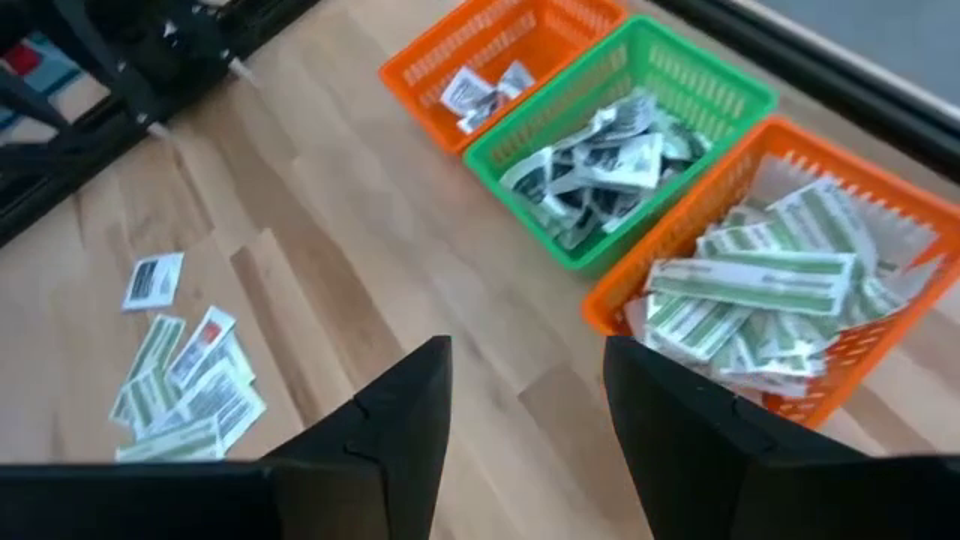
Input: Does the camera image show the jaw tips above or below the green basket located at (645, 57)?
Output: below
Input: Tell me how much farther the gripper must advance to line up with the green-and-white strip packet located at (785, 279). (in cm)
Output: 11.8 centimetres
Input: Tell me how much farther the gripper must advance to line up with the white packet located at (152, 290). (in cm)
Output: 29.4 centimetres
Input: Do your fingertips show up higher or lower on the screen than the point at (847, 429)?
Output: higher
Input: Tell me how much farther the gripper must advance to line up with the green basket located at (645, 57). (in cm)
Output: 26.3 centimetres
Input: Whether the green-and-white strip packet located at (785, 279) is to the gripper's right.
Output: yes
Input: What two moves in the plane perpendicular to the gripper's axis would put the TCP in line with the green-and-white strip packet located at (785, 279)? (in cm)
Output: 13.1 centimetres right / 2.9 centimetres down
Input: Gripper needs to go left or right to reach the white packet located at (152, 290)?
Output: left
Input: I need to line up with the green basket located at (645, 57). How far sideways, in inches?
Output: 3.8 inches right
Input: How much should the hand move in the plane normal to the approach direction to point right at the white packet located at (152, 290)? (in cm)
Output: 30.8 centimetres left / 10.9 centimetres down
